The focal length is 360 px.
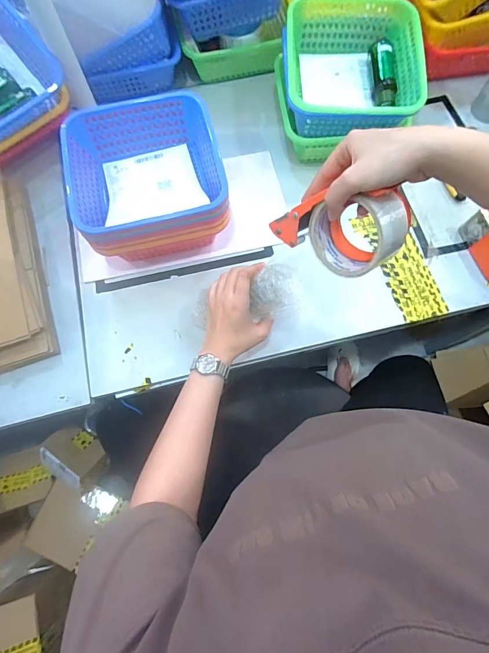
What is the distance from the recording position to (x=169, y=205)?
0.527 metres

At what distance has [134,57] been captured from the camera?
660 millimetres

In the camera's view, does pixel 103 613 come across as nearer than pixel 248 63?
Yes

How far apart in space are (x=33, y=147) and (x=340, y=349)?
40.63 inches

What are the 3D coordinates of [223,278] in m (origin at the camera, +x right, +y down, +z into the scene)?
(-0.028, -0.067, 0.498)

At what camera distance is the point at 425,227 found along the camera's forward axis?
2.132 feet

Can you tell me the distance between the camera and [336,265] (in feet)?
1.312

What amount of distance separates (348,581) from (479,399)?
1.160 m

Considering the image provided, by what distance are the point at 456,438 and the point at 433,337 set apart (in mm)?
1195

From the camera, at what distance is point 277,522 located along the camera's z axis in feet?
0.812

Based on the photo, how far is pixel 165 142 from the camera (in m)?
0.621

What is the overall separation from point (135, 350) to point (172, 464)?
0.787 feet

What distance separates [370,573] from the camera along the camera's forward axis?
18.0 cm

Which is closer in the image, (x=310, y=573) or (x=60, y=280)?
(x=310, y=573)

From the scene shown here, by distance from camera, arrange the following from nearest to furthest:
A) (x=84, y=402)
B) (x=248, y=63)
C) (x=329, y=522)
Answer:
(x=329, y=522) < (x=84, y=402) < (x=248, y=63)

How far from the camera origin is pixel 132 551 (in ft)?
1.055

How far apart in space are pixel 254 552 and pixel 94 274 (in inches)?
21.04

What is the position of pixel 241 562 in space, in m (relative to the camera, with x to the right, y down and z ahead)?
(-0.002, 0.149, 0.228)

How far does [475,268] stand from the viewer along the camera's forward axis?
0.623m

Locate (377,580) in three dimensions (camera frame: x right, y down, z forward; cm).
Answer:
(6.4, 12.3, 17.4)

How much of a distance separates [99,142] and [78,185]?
109 millimetres

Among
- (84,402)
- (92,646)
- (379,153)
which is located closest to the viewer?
(92,646)

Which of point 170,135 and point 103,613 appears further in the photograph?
point 170,135
